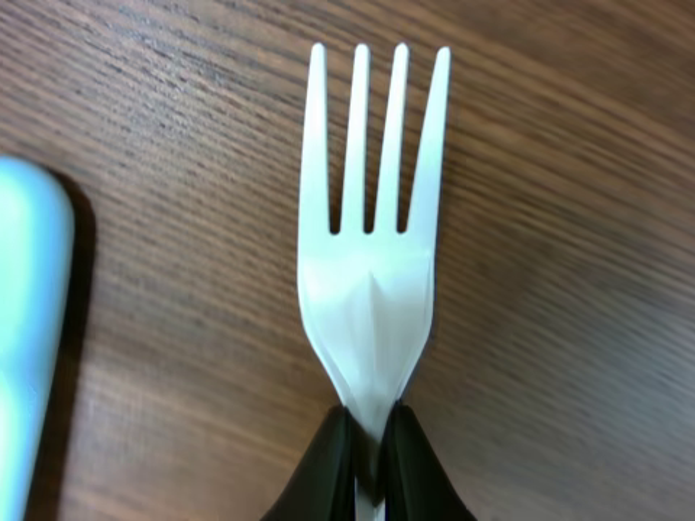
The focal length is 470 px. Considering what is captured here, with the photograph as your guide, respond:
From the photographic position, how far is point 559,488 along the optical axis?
110 mm

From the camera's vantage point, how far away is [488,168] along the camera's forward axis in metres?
0.097

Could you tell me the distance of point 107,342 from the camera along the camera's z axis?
0.100 m

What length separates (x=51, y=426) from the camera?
0.103 meters

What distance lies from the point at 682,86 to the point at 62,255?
0.429 ft

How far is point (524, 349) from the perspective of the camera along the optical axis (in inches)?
4.08

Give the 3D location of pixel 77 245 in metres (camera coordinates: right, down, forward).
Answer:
(-0.054, -0.003, 0.097)

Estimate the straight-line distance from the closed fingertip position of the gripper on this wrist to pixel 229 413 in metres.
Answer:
0.031

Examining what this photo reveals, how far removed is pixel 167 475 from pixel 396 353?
57 millimetres

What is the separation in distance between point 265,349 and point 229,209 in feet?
0.100

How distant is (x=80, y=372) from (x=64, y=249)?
27 mm

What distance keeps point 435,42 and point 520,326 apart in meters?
0.063

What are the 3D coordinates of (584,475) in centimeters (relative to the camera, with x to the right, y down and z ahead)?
(5.7, 5.2, 11.0)

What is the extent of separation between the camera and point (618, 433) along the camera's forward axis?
0.108 m

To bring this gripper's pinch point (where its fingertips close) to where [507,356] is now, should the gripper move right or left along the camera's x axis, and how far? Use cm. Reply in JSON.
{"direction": "right", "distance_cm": 3.1}

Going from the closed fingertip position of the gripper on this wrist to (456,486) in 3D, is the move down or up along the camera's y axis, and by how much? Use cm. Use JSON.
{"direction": "down", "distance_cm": 1.9}

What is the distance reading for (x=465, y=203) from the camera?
0.098m

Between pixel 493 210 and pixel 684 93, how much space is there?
0.158 feet

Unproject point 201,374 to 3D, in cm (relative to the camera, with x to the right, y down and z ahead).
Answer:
(-3.1, 2.4, 10.2)

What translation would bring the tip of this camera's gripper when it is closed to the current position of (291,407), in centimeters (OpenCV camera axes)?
(-1.7, -0.2, 0.9)

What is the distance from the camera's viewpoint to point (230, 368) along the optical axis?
10.2 cm

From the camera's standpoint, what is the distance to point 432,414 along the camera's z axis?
0.105 metres
